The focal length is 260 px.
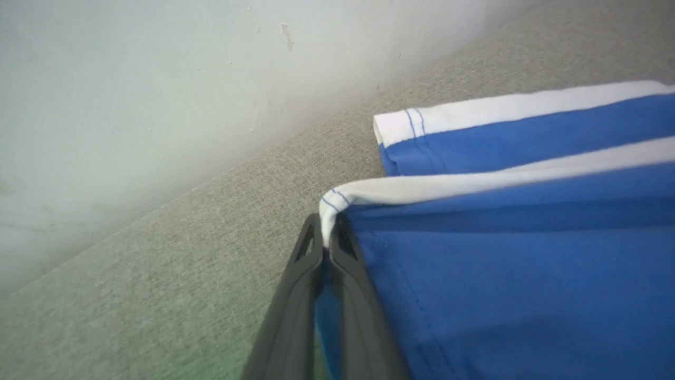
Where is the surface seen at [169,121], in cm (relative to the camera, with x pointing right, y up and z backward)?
(-14.2, 5.4, -21.8)

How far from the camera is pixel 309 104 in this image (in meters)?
0.275

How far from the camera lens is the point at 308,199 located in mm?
136

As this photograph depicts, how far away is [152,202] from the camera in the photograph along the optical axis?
27.3cm

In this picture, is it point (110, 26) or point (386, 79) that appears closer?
point (110, 26)

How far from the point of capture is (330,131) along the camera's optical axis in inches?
6.71

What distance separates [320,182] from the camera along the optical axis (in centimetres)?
14.2

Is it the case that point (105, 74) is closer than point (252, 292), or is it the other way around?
point (252, 292)

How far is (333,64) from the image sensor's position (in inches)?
9.83

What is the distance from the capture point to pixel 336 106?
29.4 centimetres

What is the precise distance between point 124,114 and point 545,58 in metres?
0.315

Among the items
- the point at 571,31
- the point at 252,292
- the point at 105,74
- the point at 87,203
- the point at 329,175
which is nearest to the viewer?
the point at 252,292

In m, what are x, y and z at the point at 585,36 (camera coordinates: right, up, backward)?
(0.191, 0.114, -0.188)

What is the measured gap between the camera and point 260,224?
129mm

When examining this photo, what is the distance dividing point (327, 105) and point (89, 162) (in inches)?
8.74

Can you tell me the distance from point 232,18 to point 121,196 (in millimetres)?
202

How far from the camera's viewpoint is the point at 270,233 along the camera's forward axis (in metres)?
0.124

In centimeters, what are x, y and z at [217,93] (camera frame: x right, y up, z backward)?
(-10.1, 7.8, -21.9)

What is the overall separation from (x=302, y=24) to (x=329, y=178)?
0.143 meters

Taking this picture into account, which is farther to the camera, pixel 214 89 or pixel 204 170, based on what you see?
pixel 204 170

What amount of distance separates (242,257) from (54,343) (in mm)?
95

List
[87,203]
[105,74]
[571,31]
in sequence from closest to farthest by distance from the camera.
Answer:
1. [105,74]
2. [571,31]
3. [87,203]

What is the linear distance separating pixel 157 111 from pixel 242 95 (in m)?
0.069
